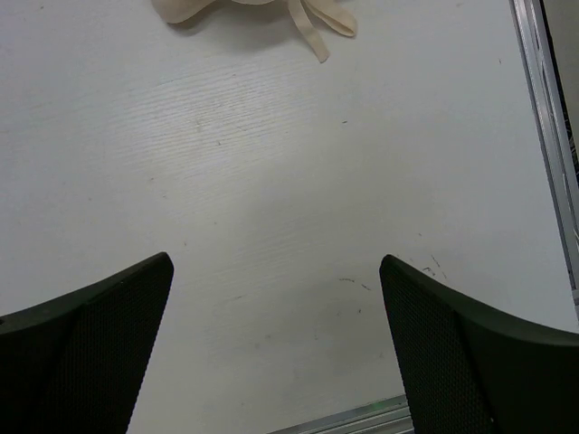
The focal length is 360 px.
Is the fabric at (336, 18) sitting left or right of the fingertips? right
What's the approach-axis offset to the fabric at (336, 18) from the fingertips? 29.2 centimeters
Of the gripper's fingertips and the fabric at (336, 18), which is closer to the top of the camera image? the fabric at (336, 18)
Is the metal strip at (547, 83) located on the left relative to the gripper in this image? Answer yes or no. no
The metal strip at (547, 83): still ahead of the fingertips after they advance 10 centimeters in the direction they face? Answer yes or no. yes
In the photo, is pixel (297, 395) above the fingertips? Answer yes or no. no
